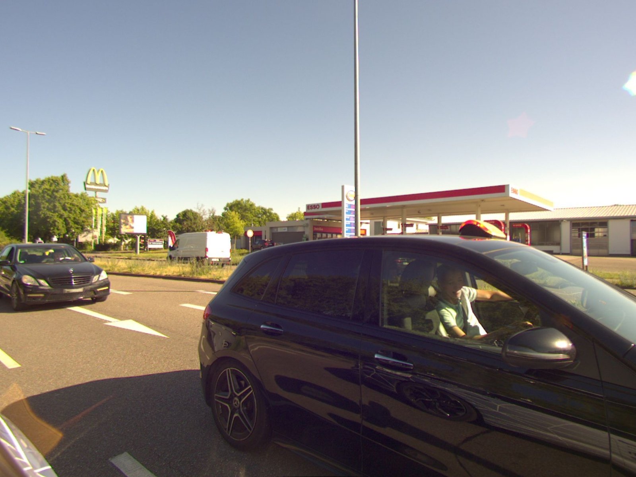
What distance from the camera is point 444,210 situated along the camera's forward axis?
4477cm

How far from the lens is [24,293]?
8.77m

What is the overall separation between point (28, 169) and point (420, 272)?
3799 cm

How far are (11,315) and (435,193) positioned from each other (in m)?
33.3

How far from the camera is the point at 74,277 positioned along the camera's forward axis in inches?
375

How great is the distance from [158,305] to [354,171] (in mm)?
6263

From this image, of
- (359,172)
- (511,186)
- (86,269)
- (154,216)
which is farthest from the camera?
(154,216)

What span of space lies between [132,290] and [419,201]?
29.6 metres

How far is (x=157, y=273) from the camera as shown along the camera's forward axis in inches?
682

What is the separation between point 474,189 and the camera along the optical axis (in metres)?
33.8

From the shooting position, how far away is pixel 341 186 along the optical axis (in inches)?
1289

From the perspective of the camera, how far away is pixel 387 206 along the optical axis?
3983 centimetres

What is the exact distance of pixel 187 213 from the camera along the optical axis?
244ft

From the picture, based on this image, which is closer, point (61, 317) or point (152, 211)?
point (61, 317)

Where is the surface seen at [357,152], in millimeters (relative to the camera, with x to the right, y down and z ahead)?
(1150, -2426, 11412)

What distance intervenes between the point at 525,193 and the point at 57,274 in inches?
1427

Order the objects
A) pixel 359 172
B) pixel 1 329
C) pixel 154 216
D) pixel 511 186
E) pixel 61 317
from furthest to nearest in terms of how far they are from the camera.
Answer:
pixel 154 216 > pixel 511 186 > pixel 359 172 > pixel 61 317 > pixel 1 329

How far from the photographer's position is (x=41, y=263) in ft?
32.3

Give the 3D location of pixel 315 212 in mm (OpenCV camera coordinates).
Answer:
(-217, -3013, 46450)

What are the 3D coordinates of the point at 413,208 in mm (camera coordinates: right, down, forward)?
(10070, -3085, 41437)

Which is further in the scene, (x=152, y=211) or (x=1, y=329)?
(x=152, y=211)

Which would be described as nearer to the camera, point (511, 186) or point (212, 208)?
point (511, 186)

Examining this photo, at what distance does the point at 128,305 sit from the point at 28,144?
99.8 ft
